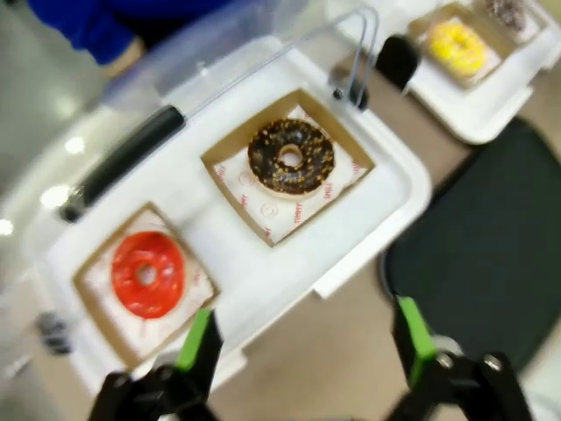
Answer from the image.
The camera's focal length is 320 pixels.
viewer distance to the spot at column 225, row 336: 32 centimetres
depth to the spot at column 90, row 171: 15 centimetres
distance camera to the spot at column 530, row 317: 31 centimetres
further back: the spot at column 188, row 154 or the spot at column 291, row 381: The spot at column 188, row 154
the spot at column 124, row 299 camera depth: 30 centimetres
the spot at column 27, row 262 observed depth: 16 centimetres
